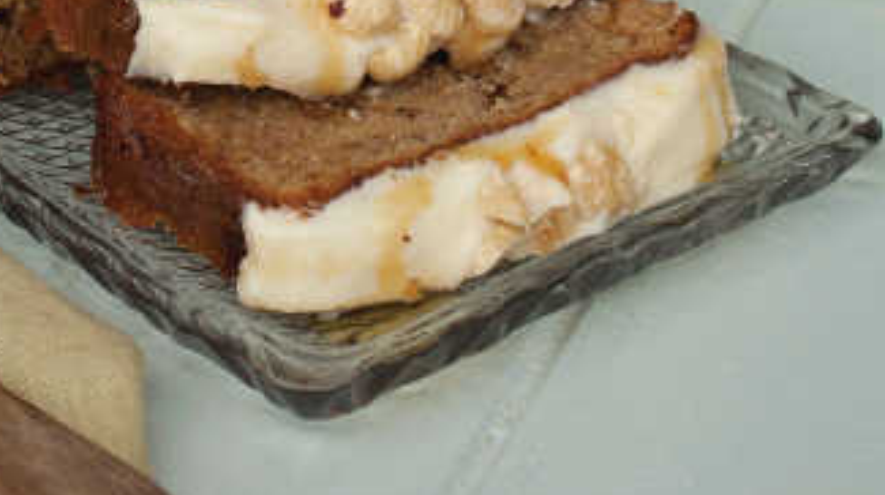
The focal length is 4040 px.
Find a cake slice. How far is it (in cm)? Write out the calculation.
Location: (426, 159)
Edges: (110, 208), (731, 99)
Size in the image = sqrt((731 - 110)**2 + (208 - 99)**2) = 630 px
Physical size ~ 11.9 cm
Distance from the camera = focal length * physical size / size in the image = 4040 * 11.9 / 630 = 76.3 cm
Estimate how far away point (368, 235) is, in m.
0.74
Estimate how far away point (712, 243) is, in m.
0.78
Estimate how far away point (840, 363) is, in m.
0.75
